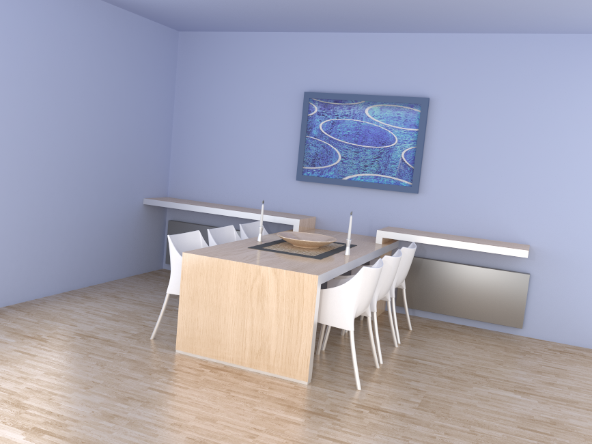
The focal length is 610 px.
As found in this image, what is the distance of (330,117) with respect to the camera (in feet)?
19.9

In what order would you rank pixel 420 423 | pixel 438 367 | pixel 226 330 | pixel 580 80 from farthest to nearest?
pixel 580 80 → pixel 438 367 → pixel 226 330 → pixel 420 423

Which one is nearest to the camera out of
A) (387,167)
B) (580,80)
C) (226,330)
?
(226,330)

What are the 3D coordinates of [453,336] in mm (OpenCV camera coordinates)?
(1381, 1007, 5363)

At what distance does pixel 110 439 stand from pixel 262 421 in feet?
2.65

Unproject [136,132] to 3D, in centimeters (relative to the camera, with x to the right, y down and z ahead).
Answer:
(-166, -93, 626)

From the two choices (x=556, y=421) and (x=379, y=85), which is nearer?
(x=556, y=421)

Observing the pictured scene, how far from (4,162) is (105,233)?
1441 mm

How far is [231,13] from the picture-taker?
5.61 m

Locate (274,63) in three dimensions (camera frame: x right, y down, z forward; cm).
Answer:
(-22, -166, 633)

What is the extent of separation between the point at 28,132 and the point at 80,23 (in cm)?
113

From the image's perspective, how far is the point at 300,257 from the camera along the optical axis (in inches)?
173

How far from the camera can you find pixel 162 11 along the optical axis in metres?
5.81

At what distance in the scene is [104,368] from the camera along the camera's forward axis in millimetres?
3815

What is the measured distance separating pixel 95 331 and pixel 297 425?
1.97 metres

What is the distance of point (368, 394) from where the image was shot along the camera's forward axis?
3830mm

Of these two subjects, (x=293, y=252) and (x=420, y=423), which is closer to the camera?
(x=420, y=423)

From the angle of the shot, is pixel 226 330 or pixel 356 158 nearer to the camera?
pixel 226 330

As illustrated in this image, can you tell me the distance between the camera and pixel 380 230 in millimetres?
5567

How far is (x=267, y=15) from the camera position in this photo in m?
5.57

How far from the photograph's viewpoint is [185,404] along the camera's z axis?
3403 millimetres

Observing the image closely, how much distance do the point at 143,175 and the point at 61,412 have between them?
3.66m

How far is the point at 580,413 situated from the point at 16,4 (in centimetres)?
498
